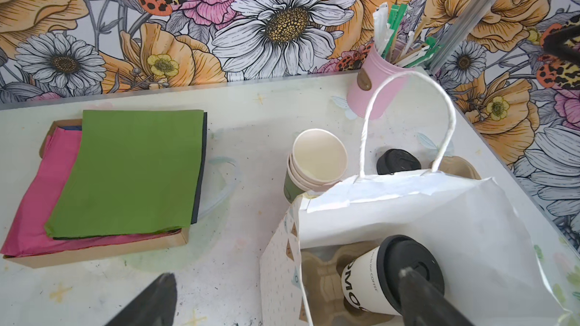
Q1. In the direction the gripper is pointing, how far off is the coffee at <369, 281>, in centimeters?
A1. I'd say 14.0 cm.

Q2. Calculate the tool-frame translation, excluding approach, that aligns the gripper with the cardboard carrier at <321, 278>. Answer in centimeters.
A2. Shift 5.3 cm to the right and 25.0 cm down.

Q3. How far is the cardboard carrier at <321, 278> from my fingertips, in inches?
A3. roughly 12.6 in

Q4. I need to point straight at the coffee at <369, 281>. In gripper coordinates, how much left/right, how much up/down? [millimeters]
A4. The sideways and vertical offset from the gripper's axis to the coffee at <369, 281> is 101 mm to the right and 188 mm down.

